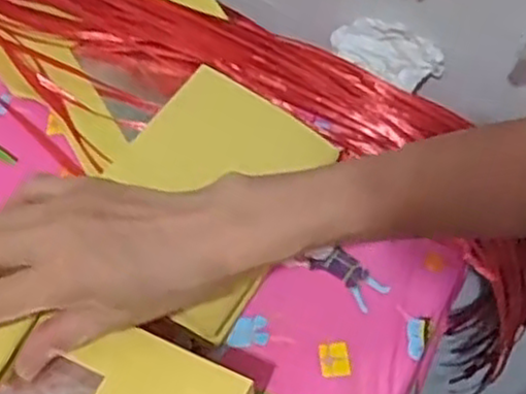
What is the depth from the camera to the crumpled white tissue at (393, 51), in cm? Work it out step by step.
Edge pixels: (341, 25), (439, 78)
True size across the view ≈ 8.2 cm
Apparent size = √((439 - 341)² + (78 - 25)²) = 111 px
Focal length ≈ 760 px
Distance from the camera = focal length × true size / apparent size = 760 × 8.2 / 111 = 56.1 cm
